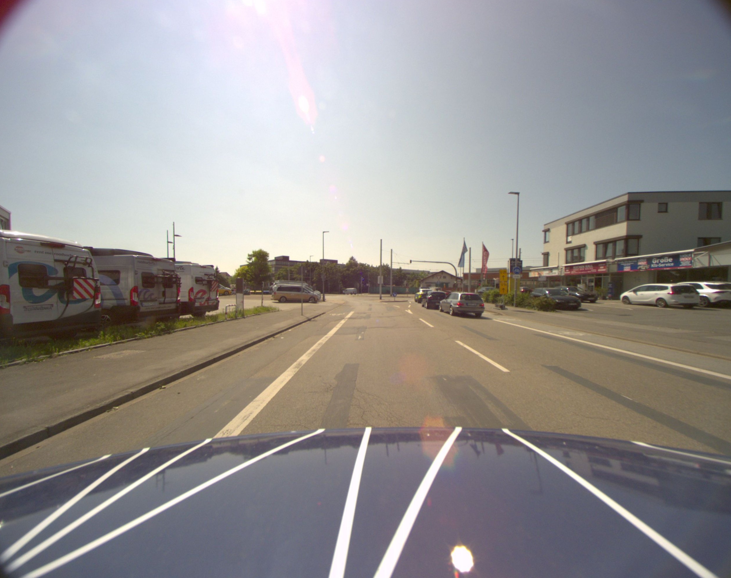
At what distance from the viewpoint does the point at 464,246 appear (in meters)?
34.5

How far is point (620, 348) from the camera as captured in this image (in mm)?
7846

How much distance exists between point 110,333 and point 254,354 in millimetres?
4284

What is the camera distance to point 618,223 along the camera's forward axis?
2757 cm

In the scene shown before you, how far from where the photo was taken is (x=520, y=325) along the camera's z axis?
1310 centimetres

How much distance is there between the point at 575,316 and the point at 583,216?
24196 mm

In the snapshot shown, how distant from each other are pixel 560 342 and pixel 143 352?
12079 millimetres

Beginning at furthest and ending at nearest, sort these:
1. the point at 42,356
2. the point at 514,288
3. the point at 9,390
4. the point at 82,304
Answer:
the point at 514,288 > the point at 82,304 > the point at 42,356 > the point at 9,390

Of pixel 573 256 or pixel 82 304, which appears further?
pixel 573 256

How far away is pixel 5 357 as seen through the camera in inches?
216

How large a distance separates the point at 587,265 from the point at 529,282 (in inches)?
1401

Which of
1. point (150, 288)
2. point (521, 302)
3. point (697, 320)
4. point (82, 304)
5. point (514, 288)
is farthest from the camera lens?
point (514, 288)

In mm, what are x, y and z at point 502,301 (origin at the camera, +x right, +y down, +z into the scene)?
(12277, 1140, 23550)

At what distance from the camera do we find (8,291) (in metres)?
5.62

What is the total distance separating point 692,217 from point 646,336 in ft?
95.4

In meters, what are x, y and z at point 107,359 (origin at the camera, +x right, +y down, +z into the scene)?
(-5.82, 1.60, 6.05)

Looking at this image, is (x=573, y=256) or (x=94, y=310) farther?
(x=573, y=256)

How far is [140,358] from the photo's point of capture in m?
6.29

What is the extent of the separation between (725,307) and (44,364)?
110ft

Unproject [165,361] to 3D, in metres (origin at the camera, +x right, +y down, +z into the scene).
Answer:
(-4.56, 1.67, 6.11)

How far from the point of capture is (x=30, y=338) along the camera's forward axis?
5.96 metres

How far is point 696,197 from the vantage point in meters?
25.9

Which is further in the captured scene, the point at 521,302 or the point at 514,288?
the point at 514,288
